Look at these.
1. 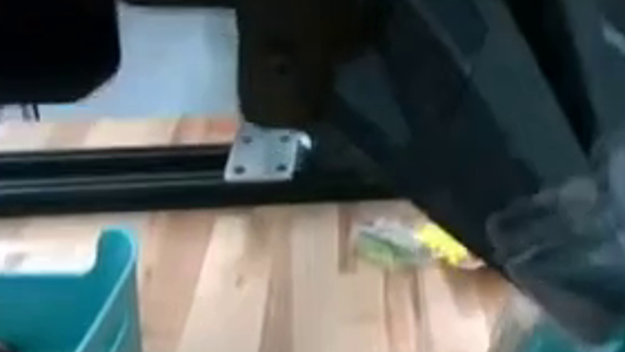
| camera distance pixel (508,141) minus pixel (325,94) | -4.2 centimeters |
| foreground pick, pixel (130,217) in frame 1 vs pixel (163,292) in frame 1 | Pixel (163,292) in frame 1 |
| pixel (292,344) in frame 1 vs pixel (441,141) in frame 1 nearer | Pixel (441,141) in frame 1 |
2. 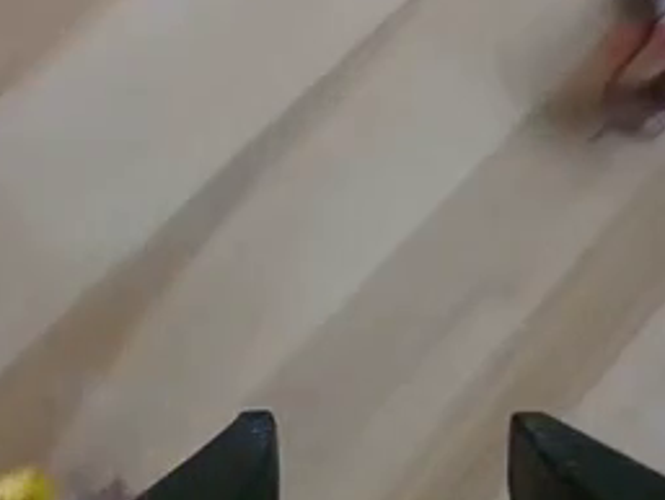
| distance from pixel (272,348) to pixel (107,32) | 8.5 centimeters |
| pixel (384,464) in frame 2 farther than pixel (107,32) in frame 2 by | 3.9 centimeters |
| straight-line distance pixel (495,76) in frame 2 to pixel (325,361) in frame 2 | 9.2 centimeters |
